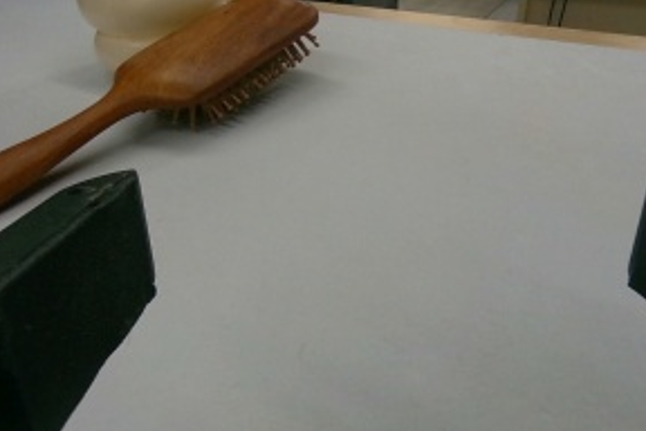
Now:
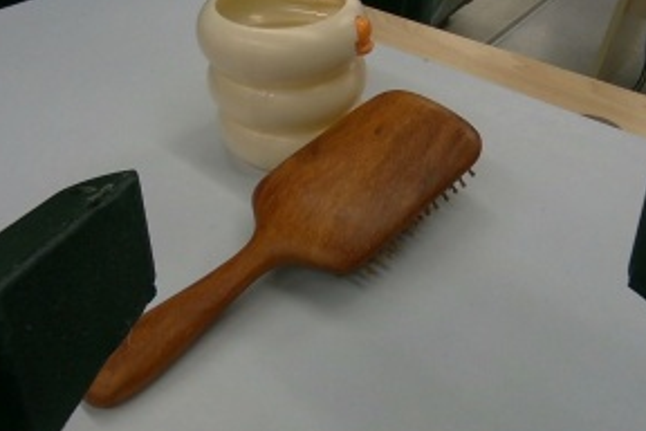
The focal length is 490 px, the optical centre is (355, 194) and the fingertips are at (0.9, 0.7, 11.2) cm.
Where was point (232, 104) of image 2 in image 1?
[99, 17]
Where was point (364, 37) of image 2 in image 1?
out of view
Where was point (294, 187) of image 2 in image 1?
[147, 54]
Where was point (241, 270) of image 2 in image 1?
[96, 113]
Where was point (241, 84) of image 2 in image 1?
out of view
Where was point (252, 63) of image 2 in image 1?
out of view
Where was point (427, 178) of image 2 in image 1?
[265, 33]
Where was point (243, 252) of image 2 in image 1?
[100, 101]
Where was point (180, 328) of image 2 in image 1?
[34, 155]
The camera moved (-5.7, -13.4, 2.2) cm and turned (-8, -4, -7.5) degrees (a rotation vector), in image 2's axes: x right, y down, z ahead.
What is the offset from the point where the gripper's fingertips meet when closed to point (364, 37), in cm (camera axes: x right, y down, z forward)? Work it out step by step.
Same point in image 1: out of view, so can't triangulate
Estimated depth ≈ 28.7 cm
Right of the camera = (x − centre x) × depth ÷ focal length = (364 − 355) × 28.7 ÷ 490 = 0.5 cm
Down from the camera = (y − centre y) × depth ÷ focal length = (37 − 194) × 28.7 ÷ 490 = -9.2 cm
From the fingertips = (right, down, depth) − fingertips = (0.5, -9.2, 28.7) − (0.9, 0.7, 11.2) = (-0.4, -9.9, 17.5) cm
Is that point where the fingertips would close? no
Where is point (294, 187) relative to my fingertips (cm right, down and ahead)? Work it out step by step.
Same point in image 1: (147, 54)
Lens distortion: small
With the camera's turn undone = (147, 54) rotated by (8, 4, 7.5) degrees = (201, -44)
Shift in y = -44 − 187 = -231 px
Pixels from centre = -44 − 194 = -238 px
Depth = (focal length × move down − pixels from centre × move ahead) ÷ shift = (490 × (-13.4) − (-238) × 2.2) ÷ (-231) = (-6566 − (-523.6)) ÷ (-231) = -6042.4 ÷ (-231) = 26.2 cm
Right of the camera = (x − centre x) × depth ÷ focal length = (294 − 355) × 26.2 ÷ 490 = -3.3 cm
Down from the camera = (y − centre y) × depth ÷ focal length = (187 − 194) × 26.2 ÷ 490 = -0.4 cm
From the fingertips = (right, down, depth) − fingertips = (-3.3, -0.4, 26.2) − (0.9, 0.7, 11.2) = (-4.2, -1.1, 15.0) cm
Is that point where the fingertips would close? no
